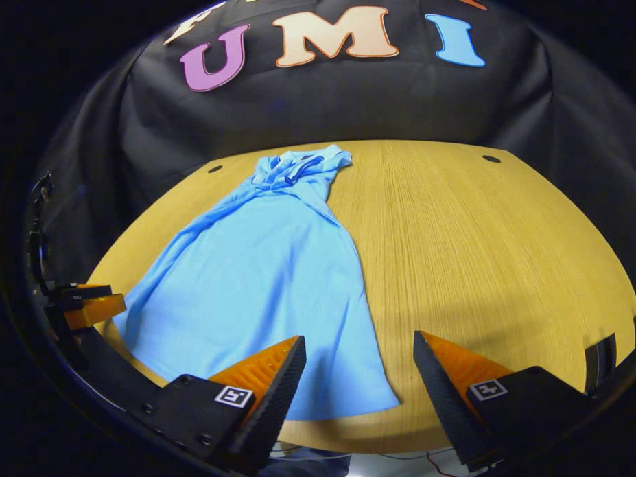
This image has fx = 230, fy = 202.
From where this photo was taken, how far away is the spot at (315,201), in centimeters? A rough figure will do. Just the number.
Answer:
33
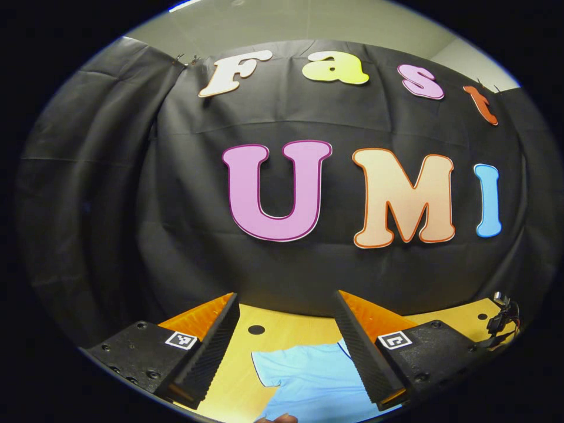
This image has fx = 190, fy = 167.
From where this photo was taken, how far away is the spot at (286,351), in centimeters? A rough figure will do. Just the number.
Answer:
35
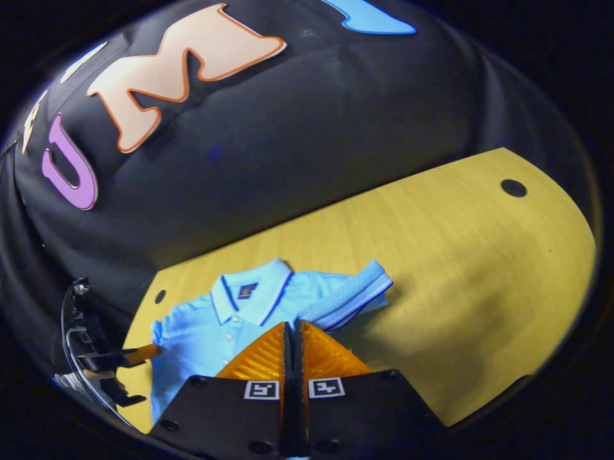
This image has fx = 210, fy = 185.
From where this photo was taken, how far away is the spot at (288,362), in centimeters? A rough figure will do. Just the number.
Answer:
9
